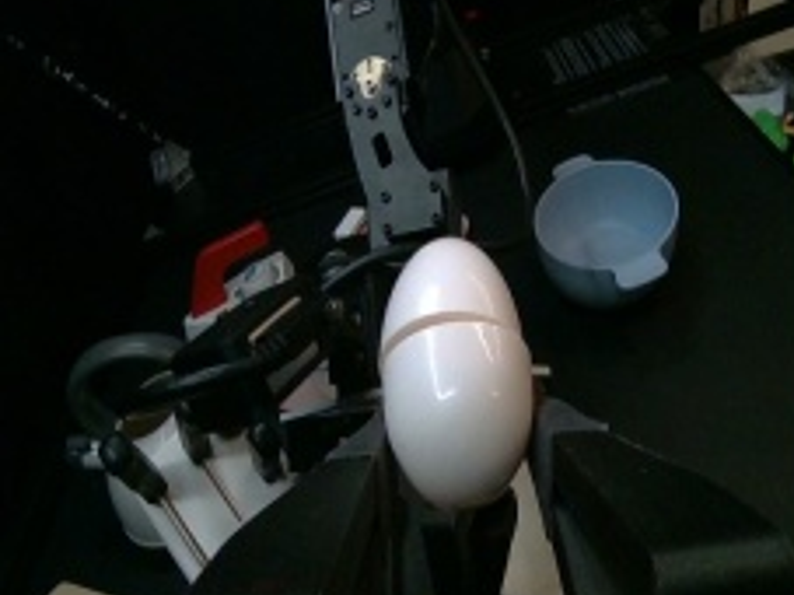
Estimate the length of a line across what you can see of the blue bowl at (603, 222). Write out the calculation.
Real span ~ 13.7 cm
Edge pixels: (588, 306), (618, 158)
Apparent span = sqrt((618 - 588)**2 + (306 - 158)**2) = 151 px
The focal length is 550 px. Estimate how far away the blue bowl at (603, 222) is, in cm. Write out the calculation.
Depth = focal length * real span / apparent span = 550 * 13.7 / 151 = 49.9 cm
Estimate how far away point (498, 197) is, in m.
0.61
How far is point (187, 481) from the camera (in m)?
0.28
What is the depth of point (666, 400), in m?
0.41
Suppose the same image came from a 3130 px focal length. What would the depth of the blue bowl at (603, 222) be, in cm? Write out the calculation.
Depth = focal length * real span / apparent span = 3130 * 13.7 / 151 = 284.0 cm
